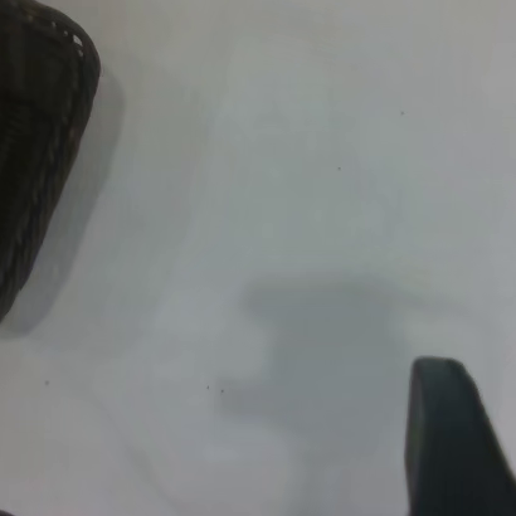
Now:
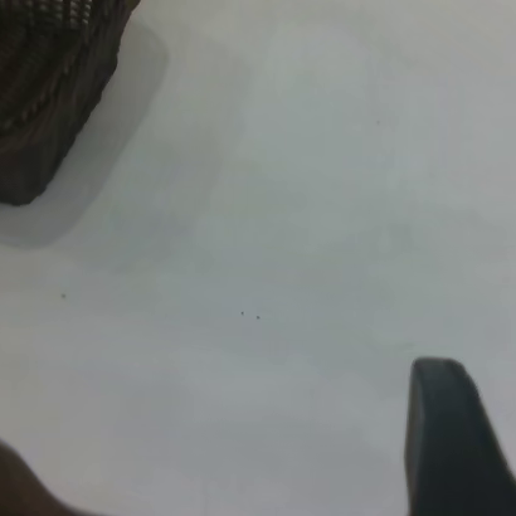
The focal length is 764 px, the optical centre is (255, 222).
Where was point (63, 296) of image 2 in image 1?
[49, 382]
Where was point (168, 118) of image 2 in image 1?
[129, 179]
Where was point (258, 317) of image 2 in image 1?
[224, 390]
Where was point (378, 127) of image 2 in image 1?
[339, 173]
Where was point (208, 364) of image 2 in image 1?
[181, 438]
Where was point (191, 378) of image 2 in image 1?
[168, 452]
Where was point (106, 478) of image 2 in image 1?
out of view
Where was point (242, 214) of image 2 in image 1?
[206, 285]
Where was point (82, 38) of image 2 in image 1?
[31, 201]
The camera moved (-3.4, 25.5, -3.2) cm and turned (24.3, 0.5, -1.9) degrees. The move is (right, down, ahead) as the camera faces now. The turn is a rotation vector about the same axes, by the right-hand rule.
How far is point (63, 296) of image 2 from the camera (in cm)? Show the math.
Same point in image 1: (49, 382)
Lens distortion: small
Corrected for the turn = (49, 382) rotated by (-24.3, -0.5, 1.9) degrees = (-15, 771)
Shift in y = 771 - 296 = 475 px
Pixels from centre = 771 - 222 = 549 px
Depth = (focal length · move down - pixels from centre · move ahead) / shift = (764 · 25.5 - 549 · (-3.2)) / 475 = (19482 - (-1756.8)) / 475 = 21238.8 / 475 = 44.7 cm
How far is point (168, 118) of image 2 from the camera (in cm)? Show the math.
Same point in image 1: (129, 179)
Lens distortion: small
Corrected for the turn = (129, 179) rotated by (-24.3, -0.5, 1.9) degrees = (109, 512)
Shift in y = 512 - 118 = 394 px
Pixels from centre = 512 - 222 = 290 px
Depth = (focal length · move down - pixels from centre · move ahead) / shift = (764 · 25.5 - 290 · (-3.2)) / 394 = (19482 - (-928)) / 394 = 20410 / 394 = 51.8 cm
